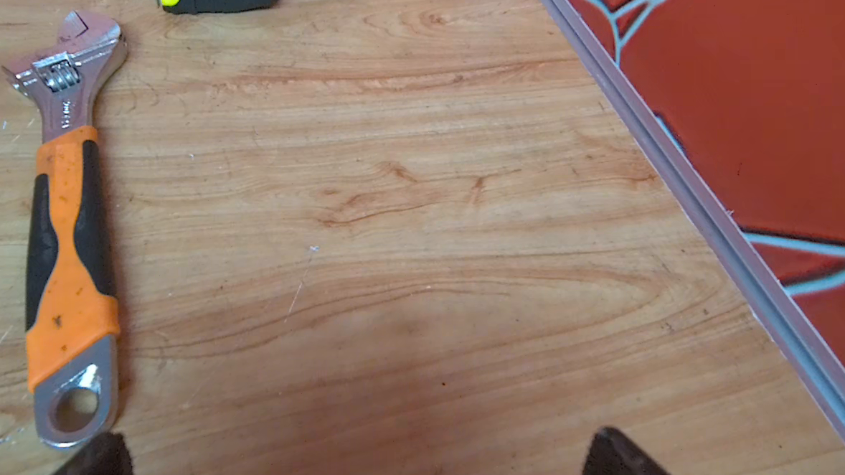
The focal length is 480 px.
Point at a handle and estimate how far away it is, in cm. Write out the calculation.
Pixel: (69, 292)
Edge pixels: (28, 259), (110, 256)
Span in the image = √((110 - 28)² + (259 - 256)²) = 82 px
Real span ≈ 2.9 cm
Distance from the camera = focal length · real span / span in the image = 480 · 2.9 / 82 = 17.0 cm
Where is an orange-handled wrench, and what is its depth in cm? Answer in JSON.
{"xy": [59, 77], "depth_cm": 23.7}
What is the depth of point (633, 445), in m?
0.085
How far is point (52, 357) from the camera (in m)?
0.161
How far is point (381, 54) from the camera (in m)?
0.293
